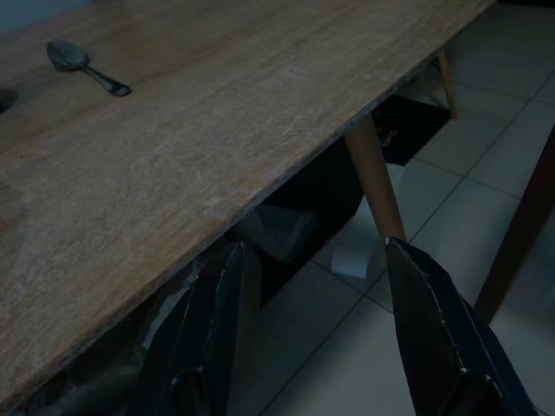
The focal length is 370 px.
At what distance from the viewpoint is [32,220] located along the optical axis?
29.1cm

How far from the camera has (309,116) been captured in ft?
1.058

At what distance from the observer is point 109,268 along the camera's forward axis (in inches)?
9.74

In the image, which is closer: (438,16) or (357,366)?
(438,16)

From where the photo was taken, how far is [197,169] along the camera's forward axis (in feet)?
0.981

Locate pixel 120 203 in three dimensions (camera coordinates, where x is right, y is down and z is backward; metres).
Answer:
(-0.119, -0.003, -0.285)

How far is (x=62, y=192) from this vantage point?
0.309 metres

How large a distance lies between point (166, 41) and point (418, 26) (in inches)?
12.79

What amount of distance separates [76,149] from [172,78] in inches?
5.36

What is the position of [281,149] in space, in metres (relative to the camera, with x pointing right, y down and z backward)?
(0.003, -0.047, -0.300)

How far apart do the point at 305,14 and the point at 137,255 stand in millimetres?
396

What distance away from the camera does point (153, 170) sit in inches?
12.10

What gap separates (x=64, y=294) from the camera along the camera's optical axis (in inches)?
9.42

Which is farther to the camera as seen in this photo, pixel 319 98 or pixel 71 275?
pixel 319 98

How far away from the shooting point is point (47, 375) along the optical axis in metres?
0.210

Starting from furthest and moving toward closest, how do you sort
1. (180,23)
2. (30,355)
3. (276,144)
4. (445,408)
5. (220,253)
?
(180,23) → (276,144) → (30,355) → (220,253) → (445,408)

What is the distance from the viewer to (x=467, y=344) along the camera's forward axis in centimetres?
6.9

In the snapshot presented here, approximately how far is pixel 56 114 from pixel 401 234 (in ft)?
1.892

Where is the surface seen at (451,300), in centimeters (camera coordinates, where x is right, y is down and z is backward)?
(3.6, 1.9, -7.8)

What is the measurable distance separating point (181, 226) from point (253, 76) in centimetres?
20.4

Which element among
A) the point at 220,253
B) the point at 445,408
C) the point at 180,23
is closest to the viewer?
the point at 445,408

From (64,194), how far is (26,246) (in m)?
0.051

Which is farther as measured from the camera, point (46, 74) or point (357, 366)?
point (357, 366)
